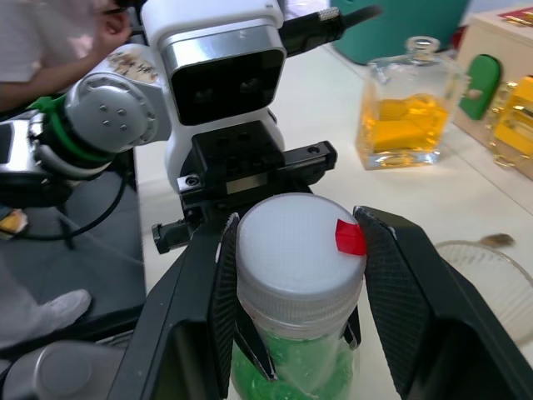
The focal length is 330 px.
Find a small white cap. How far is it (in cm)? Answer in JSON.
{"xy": [298, 287], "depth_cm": 8.1}
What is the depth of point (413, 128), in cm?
36.6
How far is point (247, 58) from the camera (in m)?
0.106
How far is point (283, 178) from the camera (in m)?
0.149
